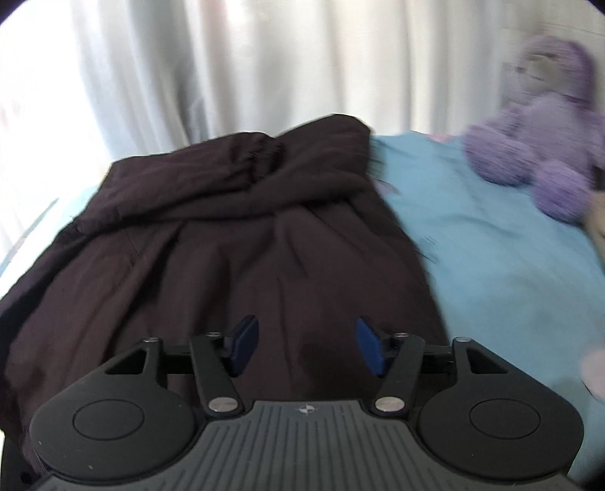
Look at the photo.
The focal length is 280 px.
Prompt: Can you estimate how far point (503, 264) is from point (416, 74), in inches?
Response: Approx. 21 inches

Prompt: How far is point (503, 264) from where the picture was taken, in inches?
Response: Approx. 9 inches

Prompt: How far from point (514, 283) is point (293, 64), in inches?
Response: Approx. 25 inches

